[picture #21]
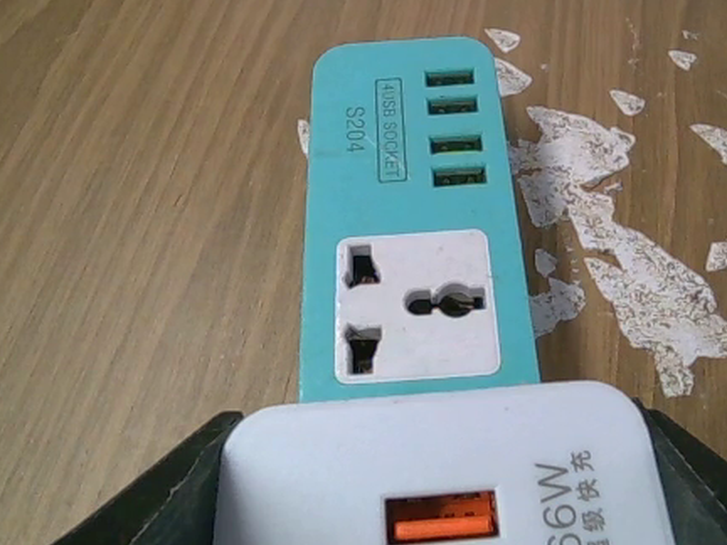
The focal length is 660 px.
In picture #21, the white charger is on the right.
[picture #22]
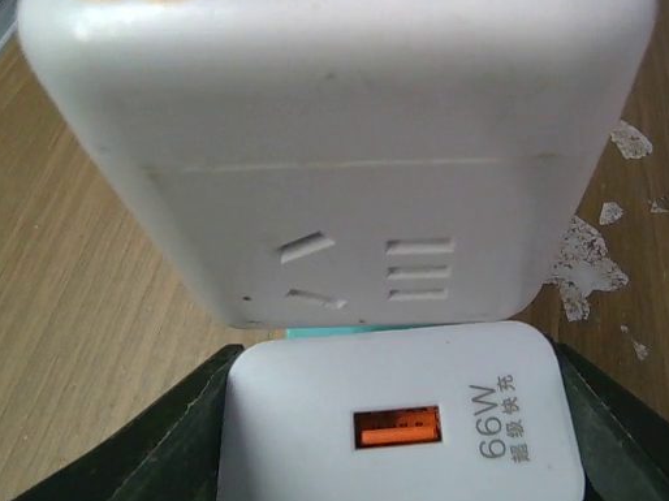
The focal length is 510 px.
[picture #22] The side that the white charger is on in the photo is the right.
